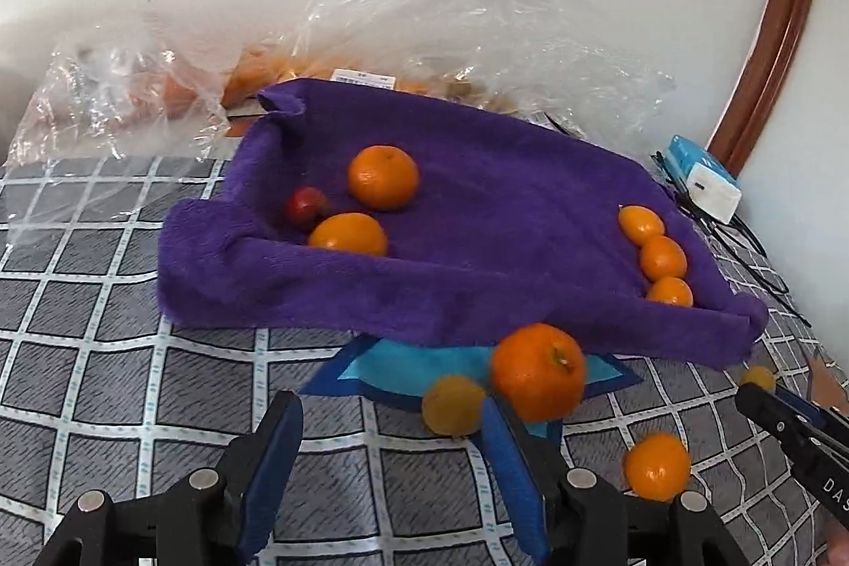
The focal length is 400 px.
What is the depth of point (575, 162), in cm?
32.5
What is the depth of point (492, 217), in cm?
25.1
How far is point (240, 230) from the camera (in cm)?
14.6
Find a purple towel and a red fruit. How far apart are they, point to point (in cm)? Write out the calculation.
Purple towel: at (509, 237), depth ≈ 24.0 cm
Red fruit: at (306, 204), depth ≈ 19.5 cm
Offset across the image ≈ 11.6 cm
Depth offset = 24.0 - 19.5 = 4.5 cm
Total distance = sqrt(offset across the image^2 + depth offset^2) = sqrt(11.6^2 + 4.5^2) = 12.4 cm
